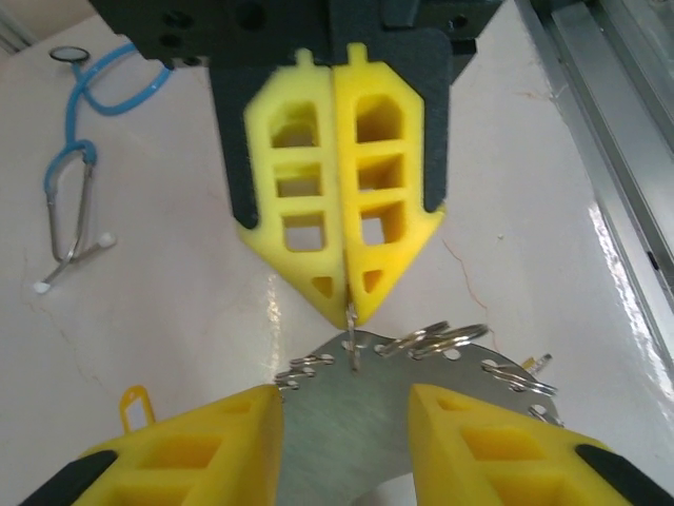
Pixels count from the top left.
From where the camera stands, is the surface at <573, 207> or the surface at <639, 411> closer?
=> the surface at <639, 411>
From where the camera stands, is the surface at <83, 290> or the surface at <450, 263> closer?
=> the surface at <450, 263>
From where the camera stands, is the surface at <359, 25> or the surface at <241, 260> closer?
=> the surface at <359, 25>
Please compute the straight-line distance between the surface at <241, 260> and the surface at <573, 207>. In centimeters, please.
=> My estimate is 21.5 cm.
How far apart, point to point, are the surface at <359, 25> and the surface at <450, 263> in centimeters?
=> It's about 17.6 cm.
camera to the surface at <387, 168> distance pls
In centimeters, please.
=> Its depth is about 9.9 cm.
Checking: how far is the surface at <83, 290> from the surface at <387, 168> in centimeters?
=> Approximately 34.2 cm.
